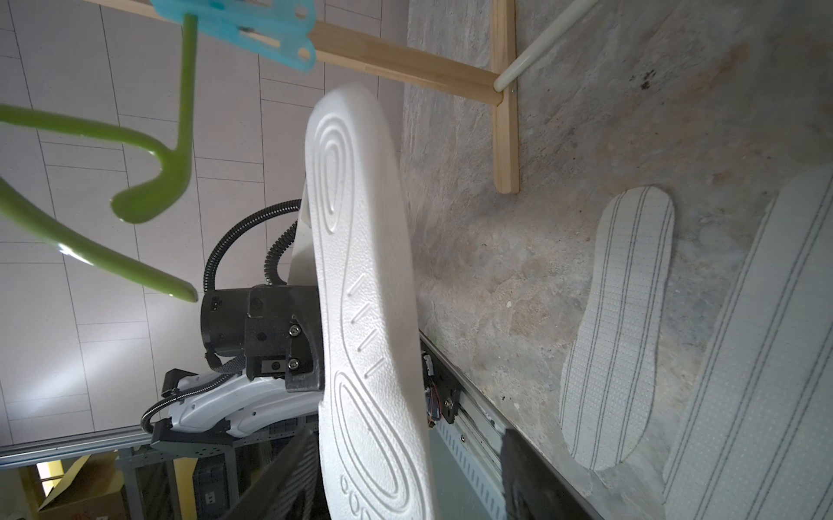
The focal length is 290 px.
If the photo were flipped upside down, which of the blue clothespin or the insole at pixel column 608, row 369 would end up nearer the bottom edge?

the blue clothespin

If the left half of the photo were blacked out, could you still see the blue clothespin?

no

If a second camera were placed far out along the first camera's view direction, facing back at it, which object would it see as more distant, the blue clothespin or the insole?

the blue clothespin

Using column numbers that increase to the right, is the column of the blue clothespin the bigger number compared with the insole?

no

